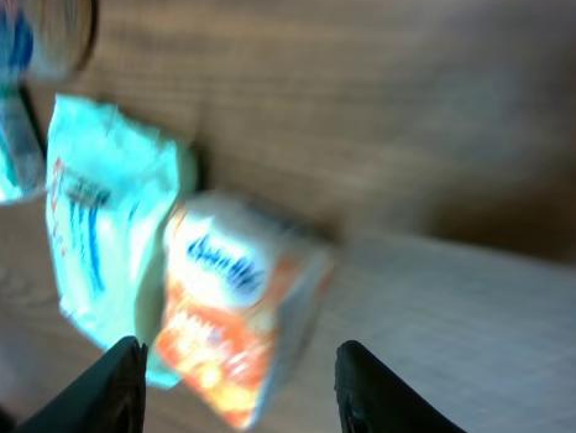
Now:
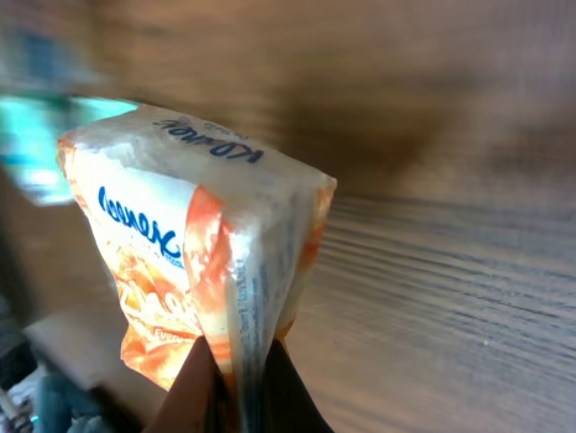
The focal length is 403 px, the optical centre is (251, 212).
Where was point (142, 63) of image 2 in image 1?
[121, 70]
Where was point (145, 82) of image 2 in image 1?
[120, 90]
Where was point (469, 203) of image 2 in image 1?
[456, 267]
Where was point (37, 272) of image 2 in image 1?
out of view
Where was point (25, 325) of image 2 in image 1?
out of view
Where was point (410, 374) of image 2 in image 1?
hidden
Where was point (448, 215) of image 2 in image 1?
[434, 276]
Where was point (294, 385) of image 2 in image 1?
on the gripper
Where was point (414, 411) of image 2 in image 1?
out of view
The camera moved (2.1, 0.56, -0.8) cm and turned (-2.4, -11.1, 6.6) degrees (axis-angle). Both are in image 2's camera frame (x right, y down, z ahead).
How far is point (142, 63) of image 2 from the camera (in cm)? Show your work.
Match in image 1: (121, 70)
Lens distortion: small
Without the rotation = (121, 70) rotated by (2.4, 11.1, -6.6) degrees = (186, 69)
Parallax in x = 186 − 142 = 44 px
Pixels from centre = 186 − 251 = -65 px
Depth = (focal length × move right − pixels from centre × move ahead) / parallax = (403 × 2.1 − (-65) × (-0.8)) / 44 = (846.3 − 52) / 44 = 794.3 / 44 = 18.1 cm
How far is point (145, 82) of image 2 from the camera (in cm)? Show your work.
Match in image 1: (120, 90)
Lens distortion: small
Without the rotation = (120, 90) rotated by (2.4, 11.1, -6.6) degrees = (188, 88)
Parallax in x = 188 − 145 = 43 px
Pixels from centre = 188 − 251 = -63 px
Depth = (focal length × move right − pixels from centre × move ahead) / parallax = (403 × 2.1 − (-63) × (-0.8)) / 43 = (846.3 − 50.4) / 43 = 795.9 / 43 = 18.5 cm
